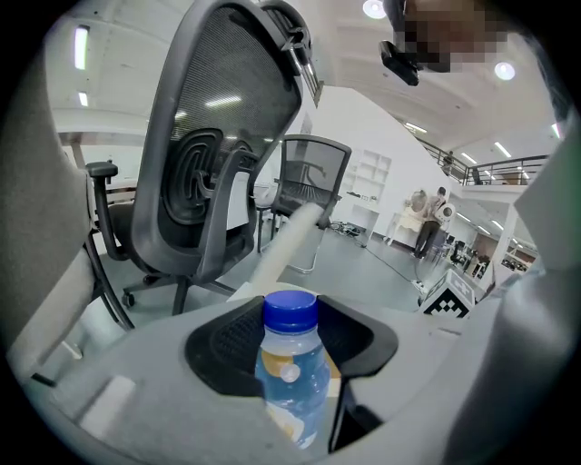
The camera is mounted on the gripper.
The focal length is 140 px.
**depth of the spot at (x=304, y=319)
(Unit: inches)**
3.2 inches

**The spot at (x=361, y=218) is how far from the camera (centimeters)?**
321.1 centimeters

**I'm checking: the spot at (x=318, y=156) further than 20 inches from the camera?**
Yes

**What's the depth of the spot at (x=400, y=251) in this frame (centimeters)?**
252.9 centimeters

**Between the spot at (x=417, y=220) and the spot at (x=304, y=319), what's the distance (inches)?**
150.0 inches

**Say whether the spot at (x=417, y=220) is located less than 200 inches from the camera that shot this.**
Yes

